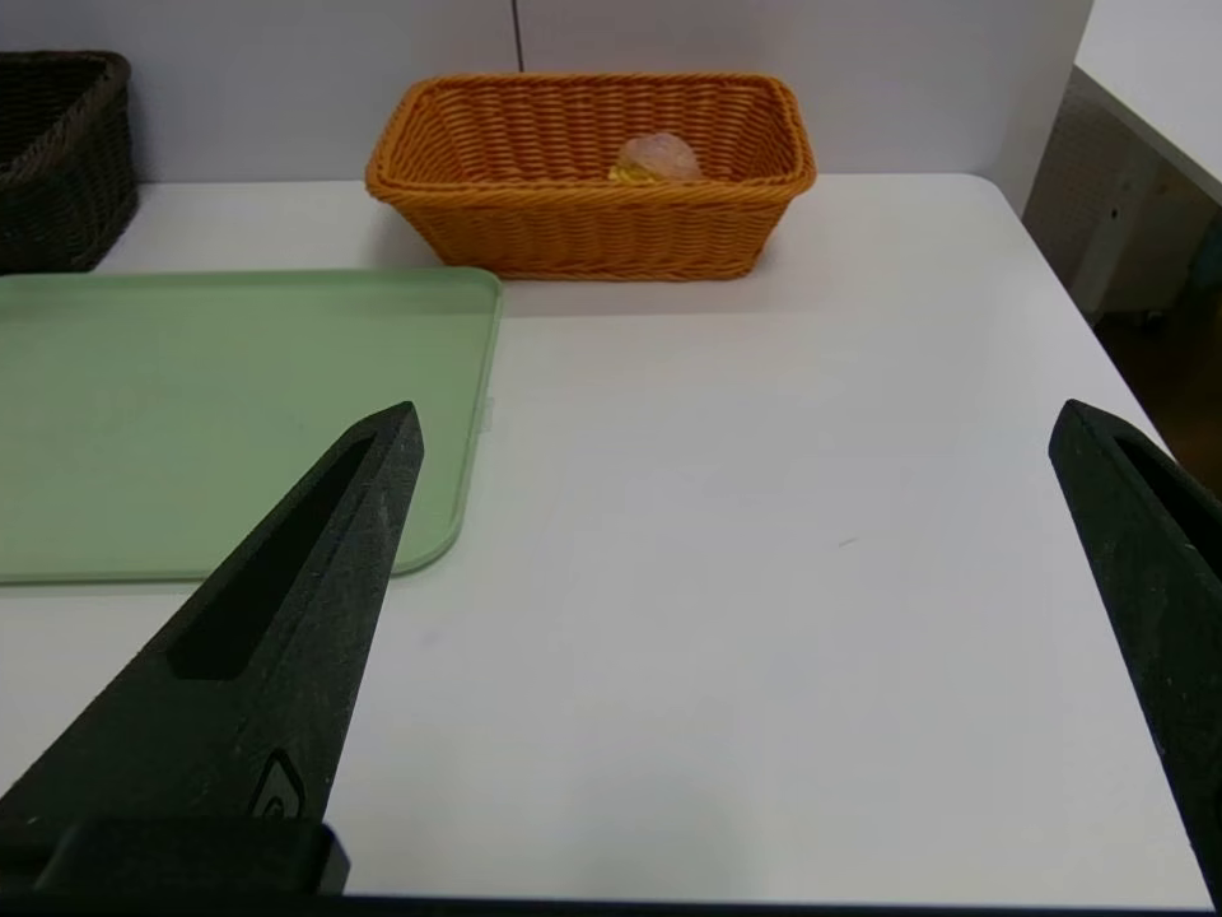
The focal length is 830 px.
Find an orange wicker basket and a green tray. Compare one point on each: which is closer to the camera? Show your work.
Orange wicker basket: pixel (499, 144), depth ≈ 67.1 cm
Green tray: pixel (80, 434), depth ≈ 48.1 cm
Comparison: 48.1 < 67.1
Closer to the camera: green tray
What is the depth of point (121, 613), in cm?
39.7
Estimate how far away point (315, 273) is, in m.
0.59
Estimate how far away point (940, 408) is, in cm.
50.0
